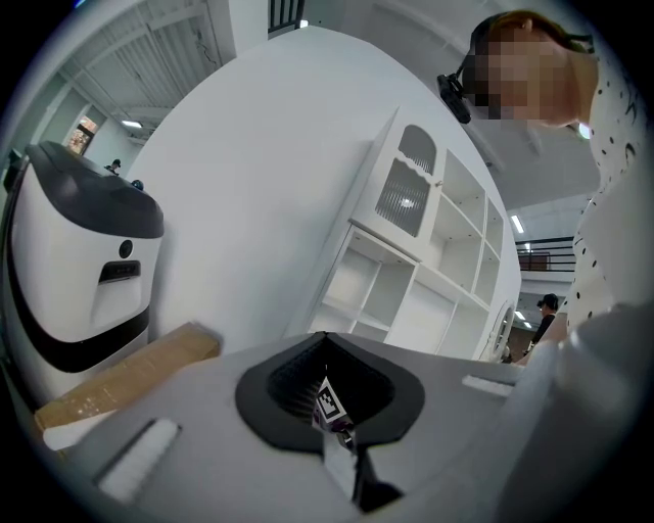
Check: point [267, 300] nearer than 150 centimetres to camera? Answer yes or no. yes
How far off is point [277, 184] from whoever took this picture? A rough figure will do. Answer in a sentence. The estimated depth of point [277, 184] from the camera is 64 centimetres.
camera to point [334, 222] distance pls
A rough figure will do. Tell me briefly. The picture puts point [334, 222] at a depth of 68 centimetres.
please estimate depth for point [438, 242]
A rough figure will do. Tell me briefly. In camera coordinates, point [438, 242] has a depth of 80 centimetres.
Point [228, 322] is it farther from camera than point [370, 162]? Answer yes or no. yes
